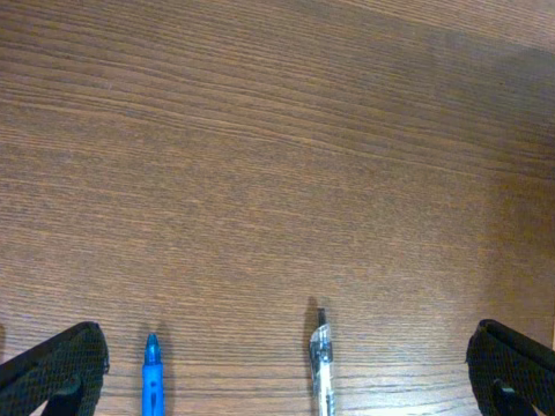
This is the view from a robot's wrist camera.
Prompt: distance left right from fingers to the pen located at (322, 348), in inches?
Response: 0.7 inches to the right

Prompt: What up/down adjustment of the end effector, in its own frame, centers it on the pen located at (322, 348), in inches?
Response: 4.4 inches down

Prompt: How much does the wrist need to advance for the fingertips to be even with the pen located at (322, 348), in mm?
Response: 104 millimeters

